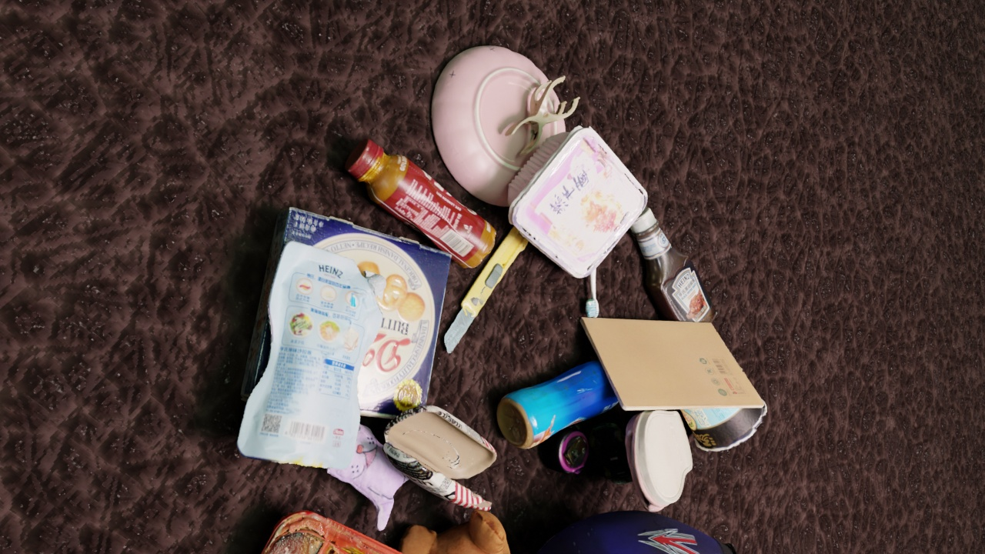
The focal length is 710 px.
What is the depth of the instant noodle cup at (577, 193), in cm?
83.0
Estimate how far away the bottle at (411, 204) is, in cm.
74.3
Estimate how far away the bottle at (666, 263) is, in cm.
98.1
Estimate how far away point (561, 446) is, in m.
0.835
